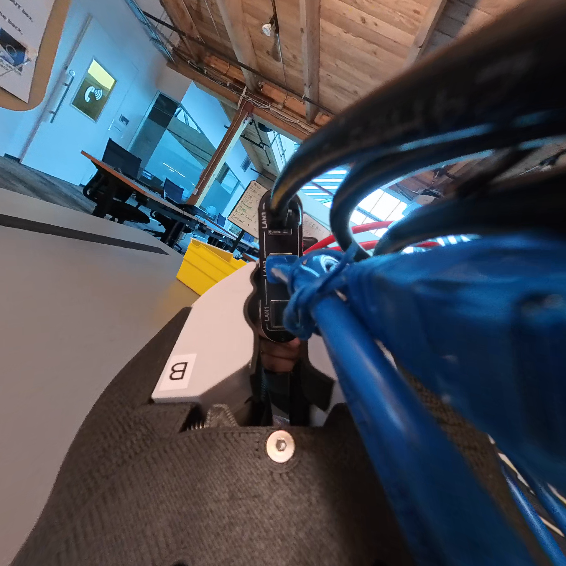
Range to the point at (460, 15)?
approximately 2040 mm

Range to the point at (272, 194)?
approximately 90 mm

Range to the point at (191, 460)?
approximately 47 mm

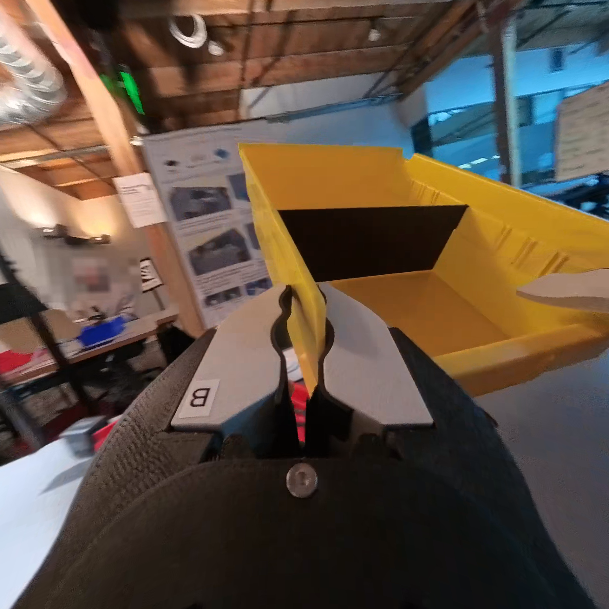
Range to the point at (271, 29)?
approximately 3138 mm

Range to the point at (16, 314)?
approximately 1409 mm

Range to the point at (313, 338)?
approximately 114 mm

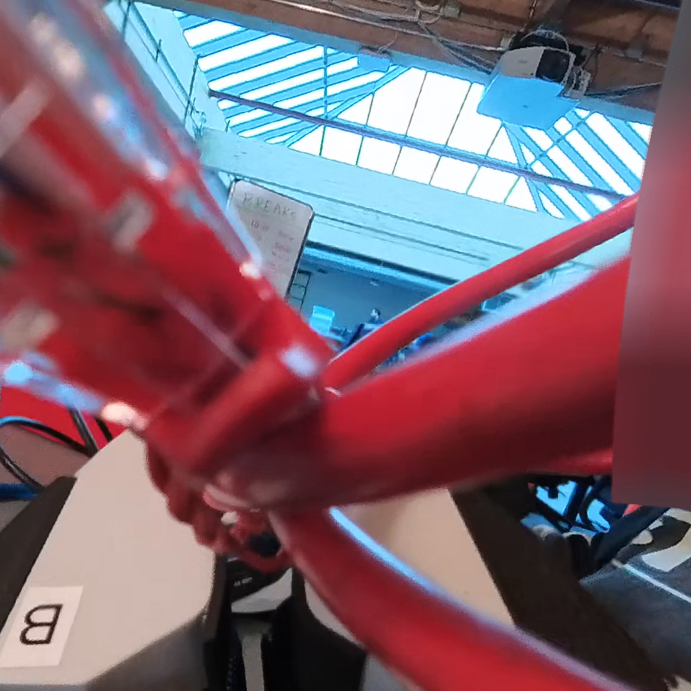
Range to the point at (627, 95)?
approximately 4355 mm

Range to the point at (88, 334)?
approximately 48 mm

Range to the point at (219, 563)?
approximately 73 mm

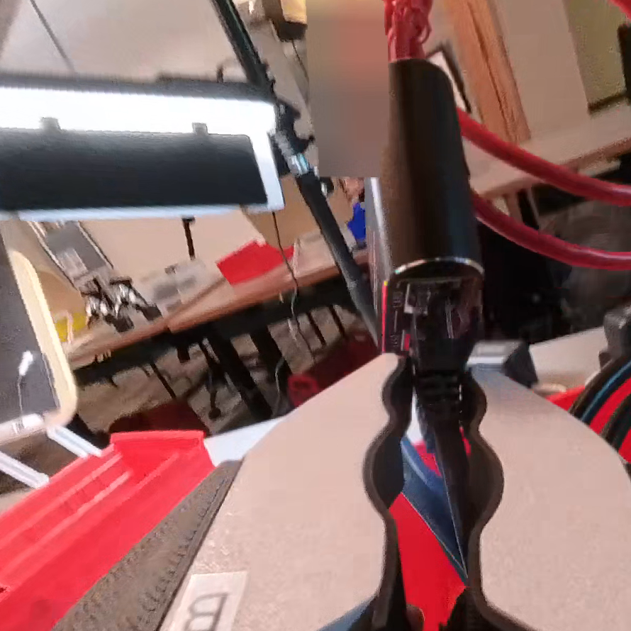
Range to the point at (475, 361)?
approximately 610 mm

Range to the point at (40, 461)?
approximately 4161 mm

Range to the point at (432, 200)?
approximately 118 mm

